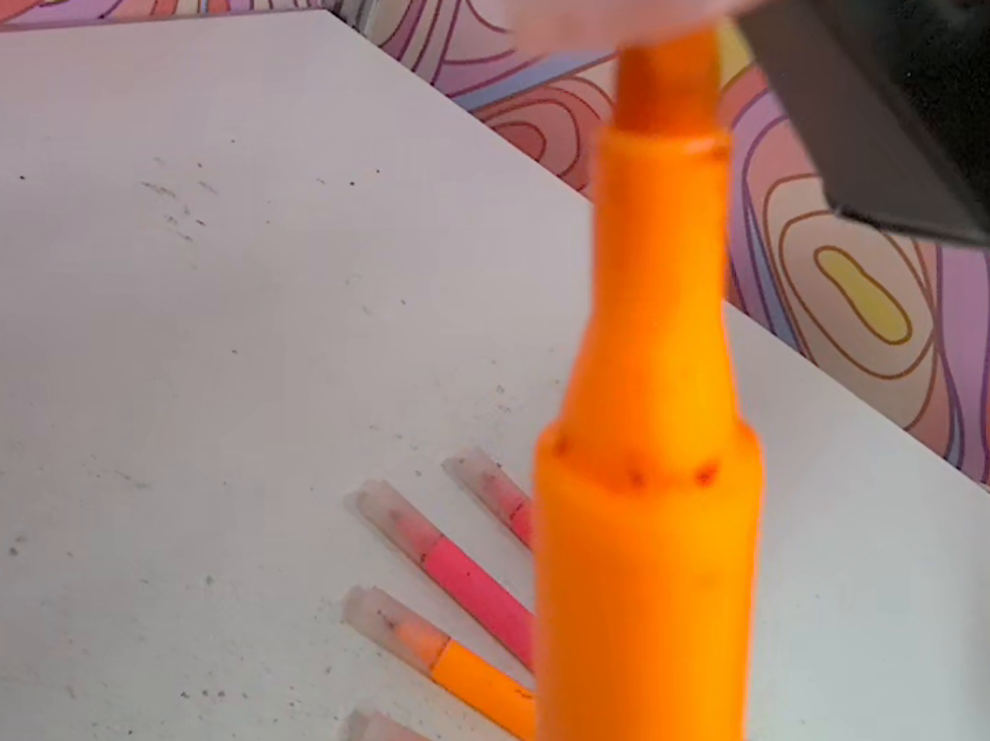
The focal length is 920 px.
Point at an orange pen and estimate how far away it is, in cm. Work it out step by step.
Location: (646, 468)
Endpoints: (538, 574), (753, 574)
Size in pixels = 753 - 538 = 215 px
Actual size ≈ 1.4 cm
Distance = focal length · actual size / size in pixels = 920 · 1.4 / 215 = 6.0 cm
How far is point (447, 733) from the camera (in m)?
0.333
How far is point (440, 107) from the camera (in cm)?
73.7
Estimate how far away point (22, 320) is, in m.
0.389
